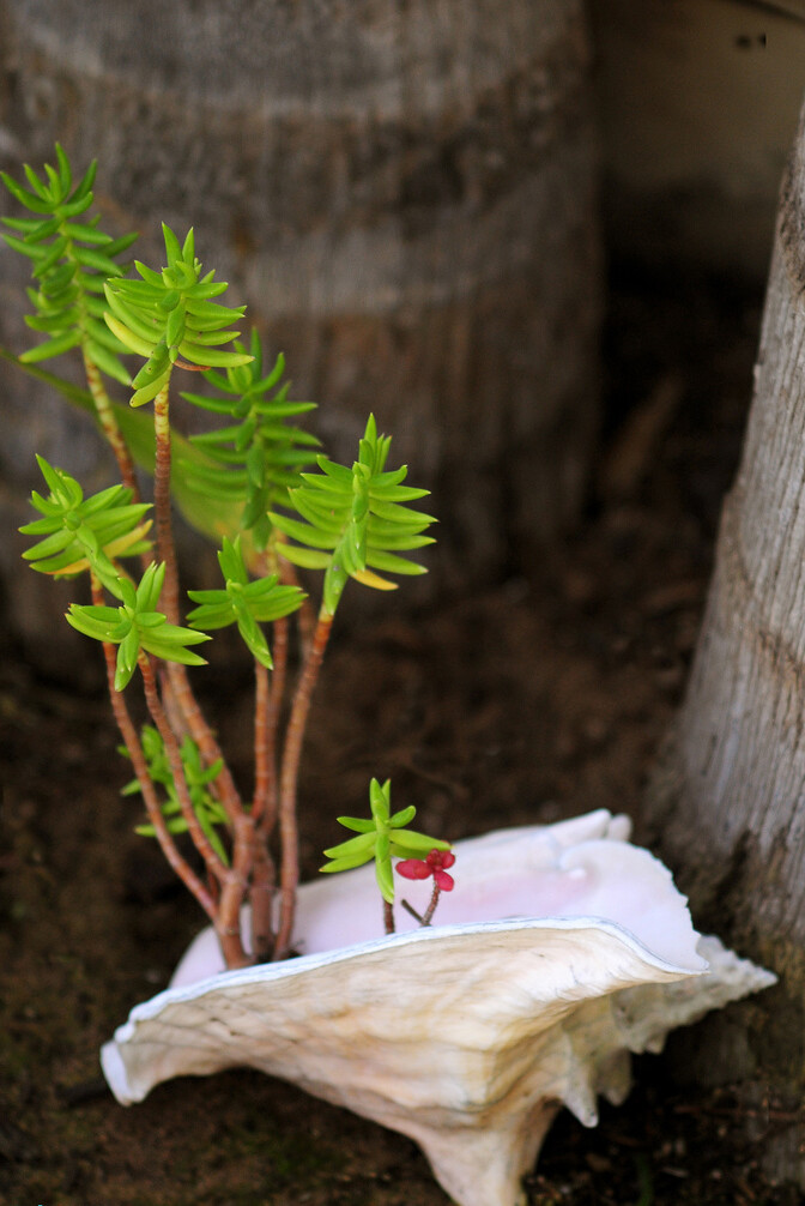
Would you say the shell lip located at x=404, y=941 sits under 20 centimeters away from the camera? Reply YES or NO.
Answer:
NO
